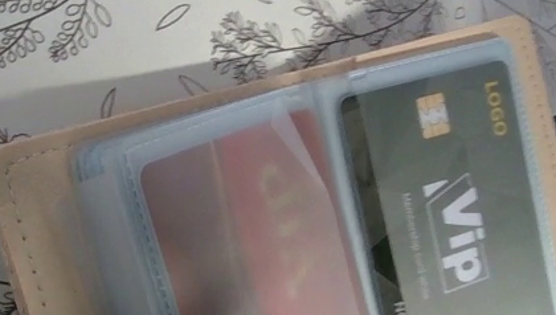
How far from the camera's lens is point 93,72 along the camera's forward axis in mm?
115

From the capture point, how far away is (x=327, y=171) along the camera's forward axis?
13.5 cm

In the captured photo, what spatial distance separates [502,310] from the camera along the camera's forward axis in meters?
0.163

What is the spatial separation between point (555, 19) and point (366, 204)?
6.40 inches

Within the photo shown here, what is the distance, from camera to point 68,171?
9.3 centimetres

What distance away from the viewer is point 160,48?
0.126m

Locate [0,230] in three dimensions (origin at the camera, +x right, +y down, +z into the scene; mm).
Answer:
(-46, 12, 90)

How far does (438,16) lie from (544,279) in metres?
0.089

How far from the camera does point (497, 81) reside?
0.166 metres

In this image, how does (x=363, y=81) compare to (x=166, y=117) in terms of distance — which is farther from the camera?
(x=363, y=81)

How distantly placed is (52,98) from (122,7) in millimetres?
26

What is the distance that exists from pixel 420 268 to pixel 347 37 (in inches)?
2.62

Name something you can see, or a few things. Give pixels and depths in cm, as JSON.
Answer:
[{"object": "red card", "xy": [260, 269], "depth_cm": 11.6}, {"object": "gold chip", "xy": [433, 115], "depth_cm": 15.6}]

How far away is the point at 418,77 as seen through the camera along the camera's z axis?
0.509 feet

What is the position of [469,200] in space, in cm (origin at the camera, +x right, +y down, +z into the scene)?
(5.1, 1.2, 16.0)

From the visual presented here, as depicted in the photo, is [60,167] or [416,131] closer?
[60,167]

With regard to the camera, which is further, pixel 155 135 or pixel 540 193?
pixel 540 193

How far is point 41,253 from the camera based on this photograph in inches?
3.58
